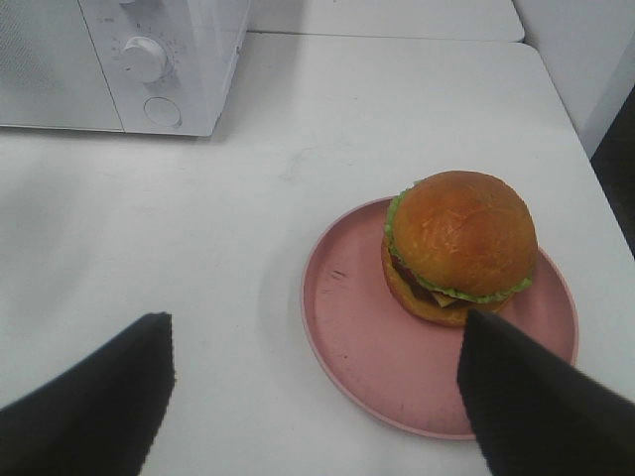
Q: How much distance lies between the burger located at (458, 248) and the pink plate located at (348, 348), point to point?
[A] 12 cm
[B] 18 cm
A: A
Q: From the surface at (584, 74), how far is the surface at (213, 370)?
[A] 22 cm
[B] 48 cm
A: B
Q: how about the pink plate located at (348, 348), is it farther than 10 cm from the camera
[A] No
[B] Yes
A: B
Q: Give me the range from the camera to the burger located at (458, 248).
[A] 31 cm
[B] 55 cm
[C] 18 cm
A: A
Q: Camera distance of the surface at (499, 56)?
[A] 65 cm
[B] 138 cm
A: A
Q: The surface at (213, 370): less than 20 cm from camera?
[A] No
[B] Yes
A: A
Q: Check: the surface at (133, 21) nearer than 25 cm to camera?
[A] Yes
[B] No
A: B
